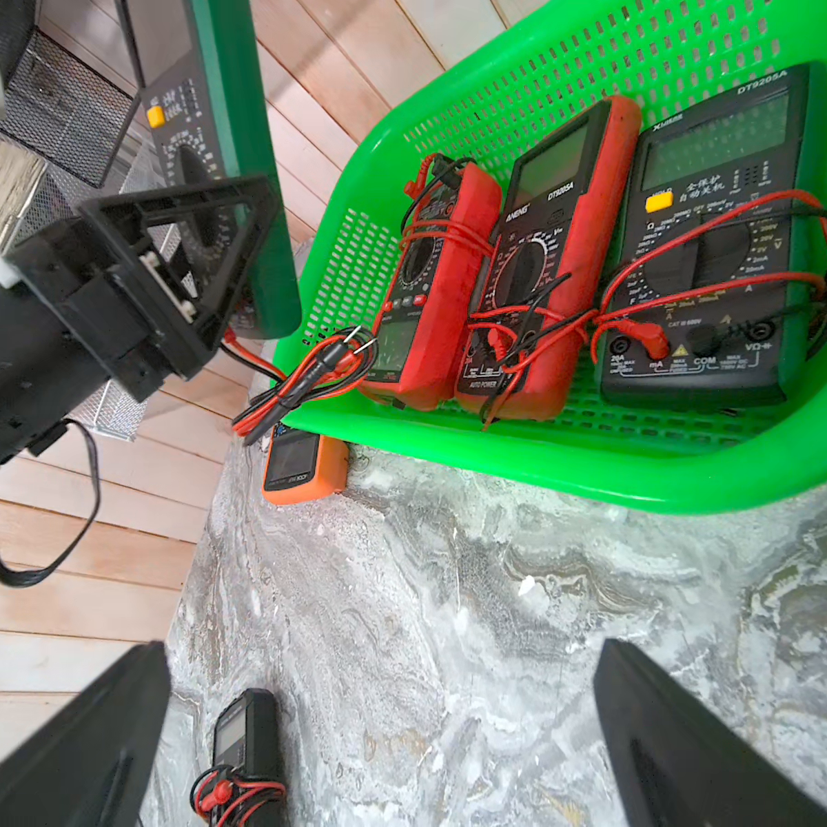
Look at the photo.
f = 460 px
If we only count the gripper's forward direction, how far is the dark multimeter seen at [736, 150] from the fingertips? 19.8 cm.
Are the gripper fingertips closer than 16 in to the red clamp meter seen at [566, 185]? Yep.
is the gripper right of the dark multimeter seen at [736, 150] Nope.
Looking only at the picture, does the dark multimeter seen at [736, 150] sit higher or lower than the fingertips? Higher.
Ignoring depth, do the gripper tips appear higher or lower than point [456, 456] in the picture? Lower.
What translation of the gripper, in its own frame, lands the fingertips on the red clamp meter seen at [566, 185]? 10.8 cm to the right, 7.6 cm up, 24.8 cm forward.
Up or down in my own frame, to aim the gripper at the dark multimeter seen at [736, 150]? Up.
